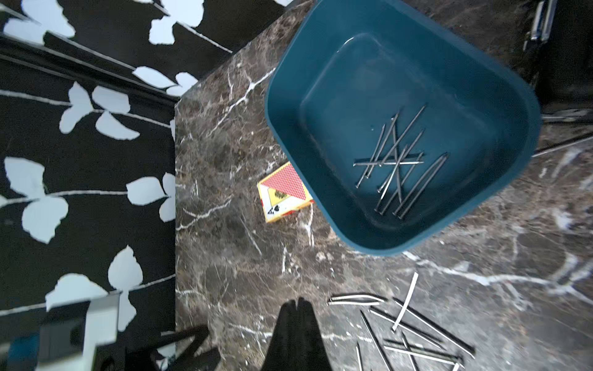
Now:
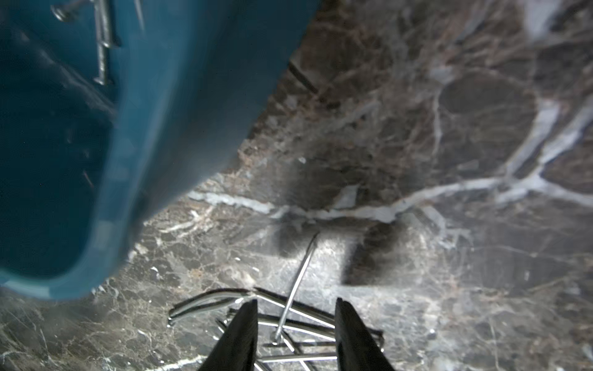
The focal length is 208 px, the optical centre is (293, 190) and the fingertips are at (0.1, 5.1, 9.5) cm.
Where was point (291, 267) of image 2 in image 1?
[420, 293]
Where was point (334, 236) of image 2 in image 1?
[451, 284]
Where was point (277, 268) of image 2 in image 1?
[411, 291]
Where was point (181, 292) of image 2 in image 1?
[342, 287]
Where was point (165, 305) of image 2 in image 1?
[327, 292]
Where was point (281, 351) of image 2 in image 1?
[395, 345]
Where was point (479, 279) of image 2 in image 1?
[540, 335]
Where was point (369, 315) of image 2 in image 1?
[465, 338]
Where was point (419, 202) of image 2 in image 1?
[504, 280]
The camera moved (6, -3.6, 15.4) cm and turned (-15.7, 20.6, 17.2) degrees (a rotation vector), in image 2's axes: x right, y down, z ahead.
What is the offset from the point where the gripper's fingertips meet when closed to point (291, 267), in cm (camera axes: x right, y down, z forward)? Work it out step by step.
Same point in image 1: (420, 293)
Lens distortion: small, but non-square pixels can throw off triangulation
Depth: about 11.1 cm
Right of the camera: about -0.1 cm
Down from the camera: about 3.8 cm
From the fingertips = (right, down, depth) - fingertips = (-0.1, 3.8, 11.1) - (0.1, 5.1, 9.5) = (-0.2, -1.3, 1.6) cm
Between the fingers? no
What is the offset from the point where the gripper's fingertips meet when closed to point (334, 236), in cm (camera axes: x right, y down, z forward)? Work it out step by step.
Same point in image 1: (451, 284)
Lens distortion: small, but non-square pixels can throw off triangulation
Depth: about 9.8 cm
Right of the camera: about 1.9 cm
Down from the camera: about 2.0 cm
From the fingertips = (right, down, depth) - fingertips = (1.9, 2.0, 9.8) - (0.1, 5.1, 9.5) = (1.8, -3.1, 0.3) cm
Between the fingers? no
